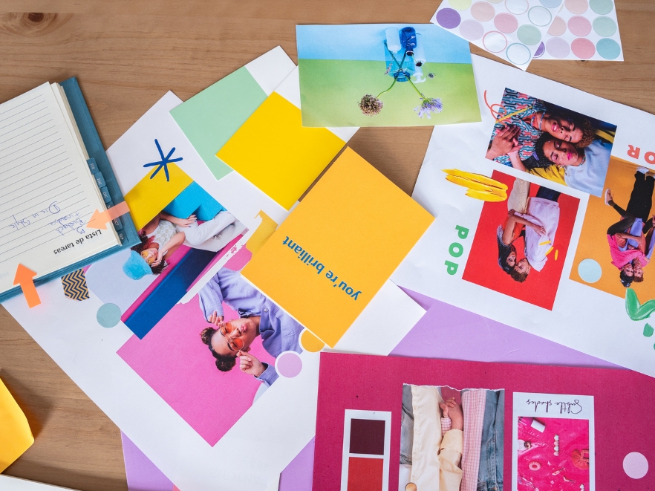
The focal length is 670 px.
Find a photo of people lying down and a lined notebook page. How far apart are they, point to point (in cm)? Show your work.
Photo of people lying down: pixel (552, 142), depth ~ 55.1 cm
Lined notebook page: pixel (17, 190), depth ~ 54.1 cm
Offset in the image plane ~ 44.0 cm
Depth offset = 55.1 - 54.1 = 1.0 cm
Straight-line distance = sqrt(offset in the image plane**2 + depth offset**2) = sqrt(44.0**2 + 1.0**2) = 44.0 cm
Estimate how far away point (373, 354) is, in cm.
52.4
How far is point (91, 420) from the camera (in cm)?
52.4
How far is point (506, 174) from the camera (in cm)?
54.7
